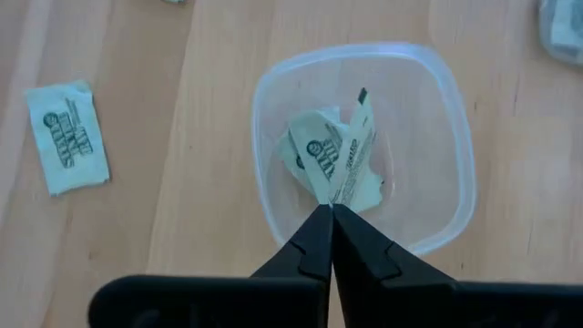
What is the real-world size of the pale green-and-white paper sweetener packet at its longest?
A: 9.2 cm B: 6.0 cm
B: 6.0 cm
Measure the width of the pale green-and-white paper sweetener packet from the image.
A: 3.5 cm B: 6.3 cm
A: 3.5 cm
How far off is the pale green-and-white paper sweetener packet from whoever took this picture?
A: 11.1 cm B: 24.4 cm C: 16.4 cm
C: 16.4 cm
